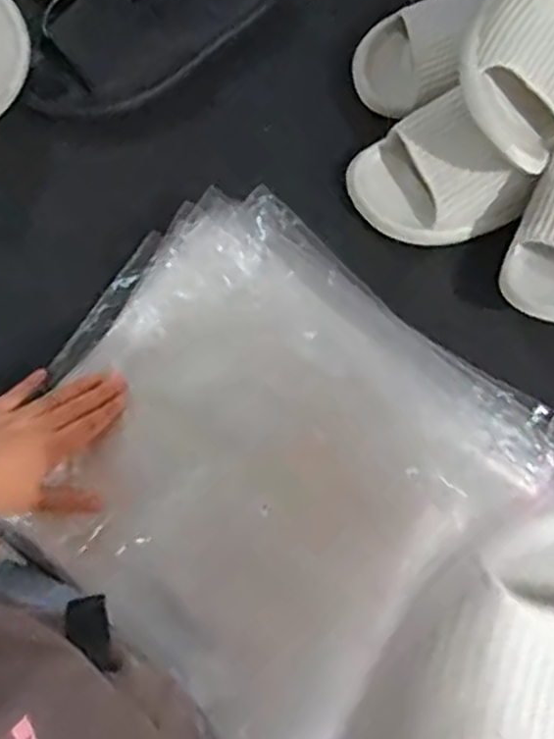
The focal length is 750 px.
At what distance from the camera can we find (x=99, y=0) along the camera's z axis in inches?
27.08

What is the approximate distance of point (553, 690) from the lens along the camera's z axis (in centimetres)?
32.0

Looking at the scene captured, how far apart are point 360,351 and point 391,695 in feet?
1.111

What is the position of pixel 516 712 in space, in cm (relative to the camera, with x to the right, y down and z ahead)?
(9.9, 14.0, 31.3)

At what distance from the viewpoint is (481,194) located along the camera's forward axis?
653mm

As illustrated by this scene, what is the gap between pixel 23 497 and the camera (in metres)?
0.576

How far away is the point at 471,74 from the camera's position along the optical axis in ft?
1.933

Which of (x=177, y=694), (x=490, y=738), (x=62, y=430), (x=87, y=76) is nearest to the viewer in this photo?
(x=490, y=738)

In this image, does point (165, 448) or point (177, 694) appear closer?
point (177, 694)

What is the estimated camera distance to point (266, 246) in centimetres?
64.2

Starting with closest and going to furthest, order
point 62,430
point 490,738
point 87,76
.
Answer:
point 490,738 → point 62,430 → point 87,76

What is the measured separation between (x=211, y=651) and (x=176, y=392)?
20.7 cm

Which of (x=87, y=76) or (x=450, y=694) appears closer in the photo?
(x=450, y=694)

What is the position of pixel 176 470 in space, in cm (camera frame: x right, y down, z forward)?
(-8.3, 8.3, 63.7)

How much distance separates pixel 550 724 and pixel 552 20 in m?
0.514

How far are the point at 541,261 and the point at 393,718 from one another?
417 millimetres

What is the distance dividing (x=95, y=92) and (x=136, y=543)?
0.406 m

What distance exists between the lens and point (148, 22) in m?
0.698

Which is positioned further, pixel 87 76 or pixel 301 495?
pixel 87 76

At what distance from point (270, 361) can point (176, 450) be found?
0.108m

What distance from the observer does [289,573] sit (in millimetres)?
618

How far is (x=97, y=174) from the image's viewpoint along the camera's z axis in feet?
2.361

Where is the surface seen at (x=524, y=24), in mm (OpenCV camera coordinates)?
(197, -276, 579)
